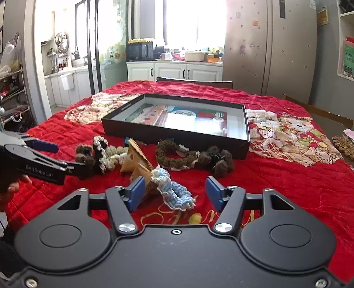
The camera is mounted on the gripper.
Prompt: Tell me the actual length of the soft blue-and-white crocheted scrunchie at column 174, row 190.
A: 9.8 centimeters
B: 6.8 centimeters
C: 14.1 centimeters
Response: B

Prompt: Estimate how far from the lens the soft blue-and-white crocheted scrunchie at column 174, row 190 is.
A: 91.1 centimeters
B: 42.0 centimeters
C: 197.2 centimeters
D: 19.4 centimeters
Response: D

